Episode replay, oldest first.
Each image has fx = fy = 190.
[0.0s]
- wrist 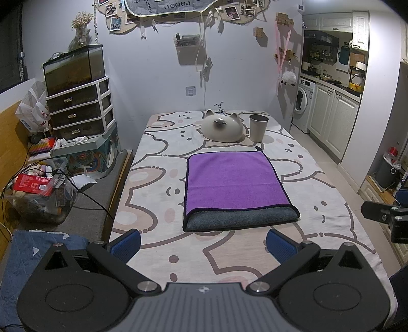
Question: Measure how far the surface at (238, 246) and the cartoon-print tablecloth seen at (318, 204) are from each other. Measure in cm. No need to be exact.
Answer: Approximately 29 cm.

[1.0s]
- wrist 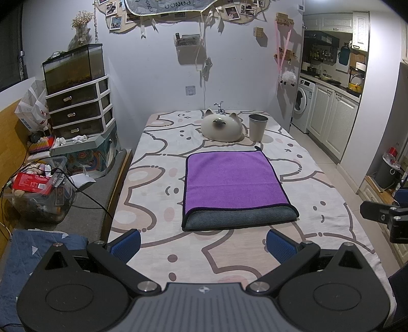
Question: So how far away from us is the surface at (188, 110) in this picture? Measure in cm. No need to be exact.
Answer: Roughly 107 cm.

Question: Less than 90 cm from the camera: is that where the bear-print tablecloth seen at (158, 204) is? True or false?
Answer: true

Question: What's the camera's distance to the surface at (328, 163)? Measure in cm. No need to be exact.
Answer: The camera is 199 cm from the surface at (328, 163).

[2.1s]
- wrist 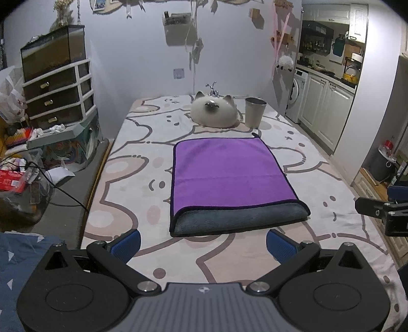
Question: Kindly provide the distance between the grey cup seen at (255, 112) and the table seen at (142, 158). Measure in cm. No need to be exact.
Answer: Around 42 cm, point to point.

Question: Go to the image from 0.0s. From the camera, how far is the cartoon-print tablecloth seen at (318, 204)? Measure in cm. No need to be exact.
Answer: Roughly 50 cm from the viewpoint.

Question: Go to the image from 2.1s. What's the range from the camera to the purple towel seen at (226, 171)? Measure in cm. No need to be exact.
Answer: I'd say 48 cm.

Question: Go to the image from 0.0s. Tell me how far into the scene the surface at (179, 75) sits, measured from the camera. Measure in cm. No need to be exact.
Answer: 93 cm, roughly.

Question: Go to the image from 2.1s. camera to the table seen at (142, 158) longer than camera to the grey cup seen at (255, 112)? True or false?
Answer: false

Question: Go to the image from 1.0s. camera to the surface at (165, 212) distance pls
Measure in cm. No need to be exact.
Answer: About 49 cm.

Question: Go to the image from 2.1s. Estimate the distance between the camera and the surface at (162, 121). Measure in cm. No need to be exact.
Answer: 69 cm, roughly.

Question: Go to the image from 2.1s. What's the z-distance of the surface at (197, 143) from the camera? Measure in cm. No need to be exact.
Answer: Roughly 57 cm from the viewpoint.

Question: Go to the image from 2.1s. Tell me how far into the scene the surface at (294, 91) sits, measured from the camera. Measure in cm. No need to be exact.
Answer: Roughly 235 cm from the viewpoint.

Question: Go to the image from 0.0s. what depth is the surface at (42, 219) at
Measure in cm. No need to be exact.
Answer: Around 63 cm.

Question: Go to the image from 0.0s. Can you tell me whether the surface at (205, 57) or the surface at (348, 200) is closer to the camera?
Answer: It's the surface at (205, 57).

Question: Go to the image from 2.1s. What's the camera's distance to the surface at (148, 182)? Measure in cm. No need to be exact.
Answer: I'd say 45 cm.

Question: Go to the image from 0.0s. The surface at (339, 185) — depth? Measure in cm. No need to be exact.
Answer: Estimated at 168 cm.

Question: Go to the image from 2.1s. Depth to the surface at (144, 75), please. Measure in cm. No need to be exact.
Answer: Approximately 84 cm.

